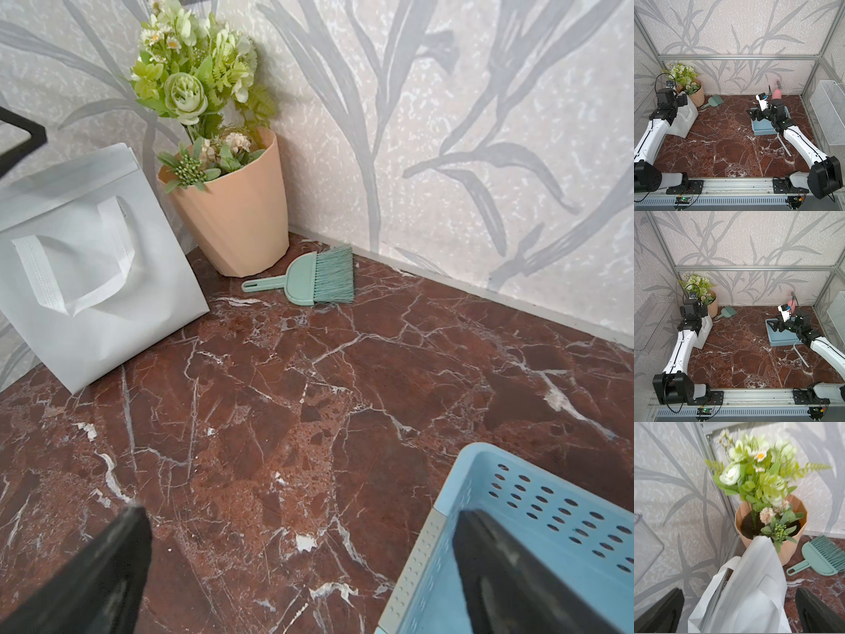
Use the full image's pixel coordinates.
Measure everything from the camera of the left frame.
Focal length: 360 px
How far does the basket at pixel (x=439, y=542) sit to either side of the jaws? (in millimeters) right: 98mm
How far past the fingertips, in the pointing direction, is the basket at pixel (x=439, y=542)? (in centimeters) 10.2cm
